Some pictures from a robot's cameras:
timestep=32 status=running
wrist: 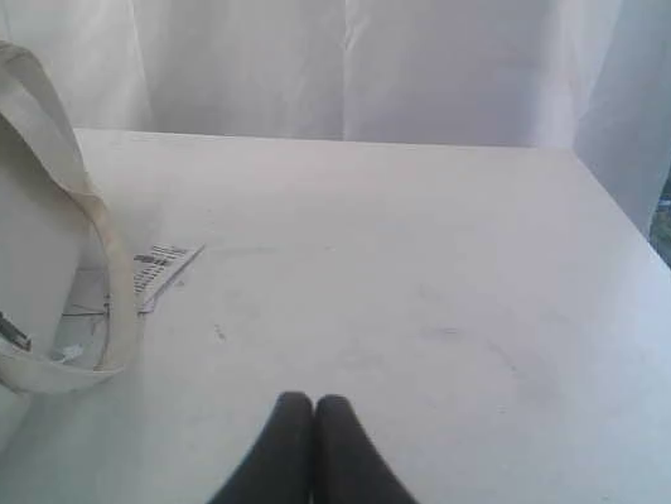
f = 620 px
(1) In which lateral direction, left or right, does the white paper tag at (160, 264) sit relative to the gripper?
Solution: left
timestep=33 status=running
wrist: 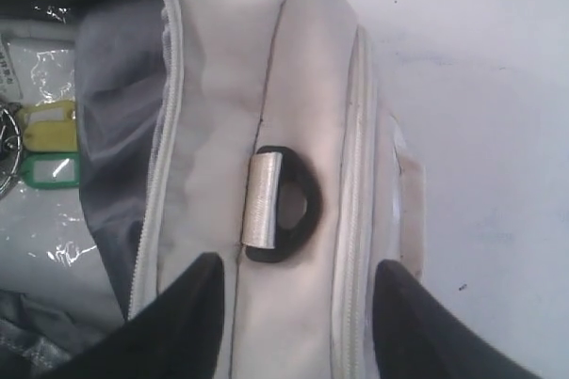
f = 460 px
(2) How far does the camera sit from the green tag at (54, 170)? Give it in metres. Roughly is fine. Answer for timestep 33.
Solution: 0.31
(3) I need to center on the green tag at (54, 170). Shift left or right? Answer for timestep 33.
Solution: left
